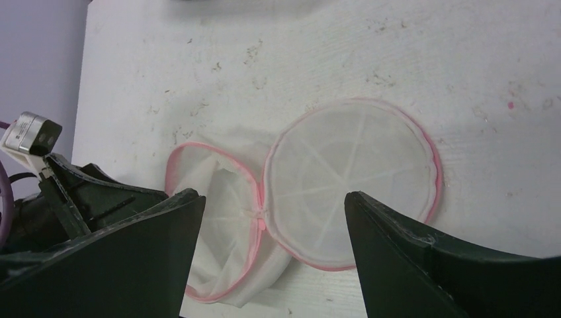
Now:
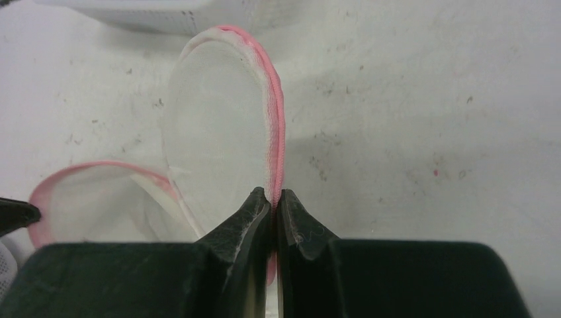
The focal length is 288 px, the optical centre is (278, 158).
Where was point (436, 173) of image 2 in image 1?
[511, 105]
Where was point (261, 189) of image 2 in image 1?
moved
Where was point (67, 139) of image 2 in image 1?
[148, 110]
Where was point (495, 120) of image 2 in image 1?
out of view
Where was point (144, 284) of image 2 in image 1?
on the gripper
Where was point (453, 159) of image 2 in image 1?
[536, 87]
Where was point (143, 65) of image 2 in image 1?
[201, 32]
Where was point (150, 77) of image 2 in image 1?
[208, 43]
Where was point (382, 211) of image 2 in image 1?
[443, 153]
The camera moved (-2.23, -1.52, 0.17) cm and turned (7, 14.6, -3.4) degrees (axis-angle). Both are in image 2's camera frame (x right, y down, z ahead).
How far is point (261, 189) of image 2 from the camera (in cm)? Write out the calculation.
In image 1: it moved, so can't triangulate
Depth ≈ 14.2 cm
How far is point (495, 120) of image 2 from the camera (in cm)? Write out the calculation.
In image 1: out of view, so can't triangulate
Depth ≈ 24.7 cm
